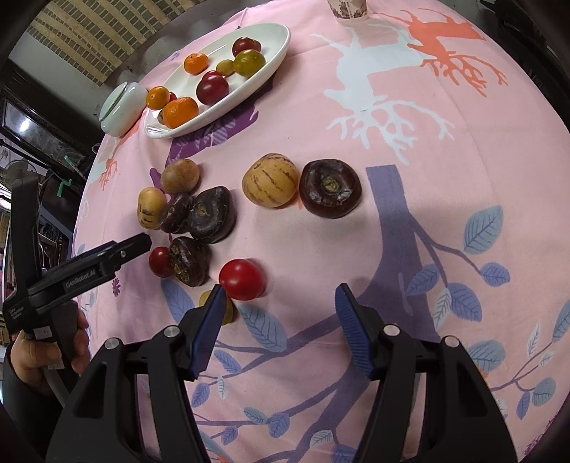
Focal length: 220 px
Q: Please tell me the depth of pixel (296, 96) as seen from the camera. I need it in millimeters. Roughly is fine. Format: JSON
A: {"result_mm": 194}
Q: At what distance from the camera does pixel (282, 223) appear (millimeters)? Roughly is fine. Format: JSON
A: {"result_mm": 167}
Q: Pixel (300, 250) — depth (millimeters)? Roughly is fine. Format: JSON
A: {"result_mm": 157}
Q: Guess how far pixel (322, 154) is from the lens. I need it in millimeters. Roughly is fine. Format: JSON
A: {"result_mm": 167}
